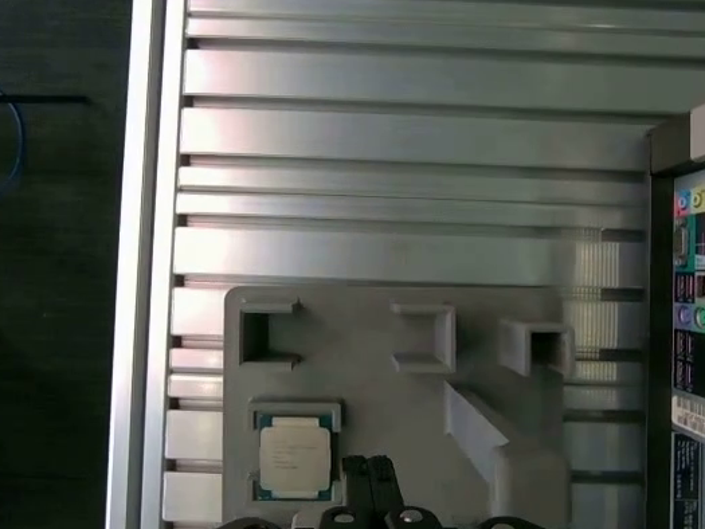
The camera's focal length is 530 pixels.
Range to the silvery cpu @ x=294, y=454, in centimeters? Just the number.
32.3
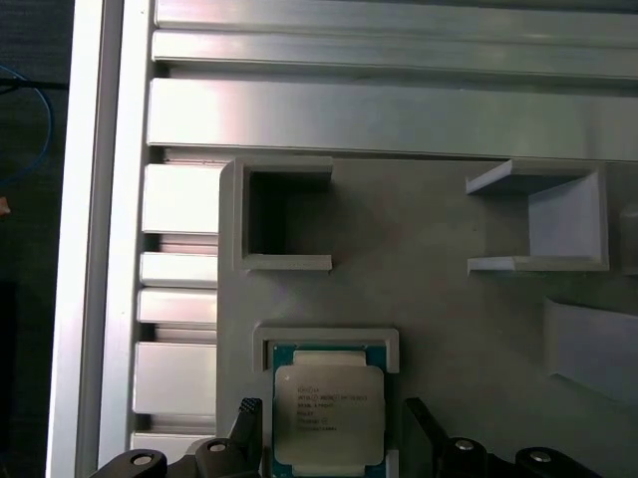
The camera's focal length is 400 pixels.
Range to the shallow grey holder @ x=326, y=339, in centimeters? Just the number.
15.6
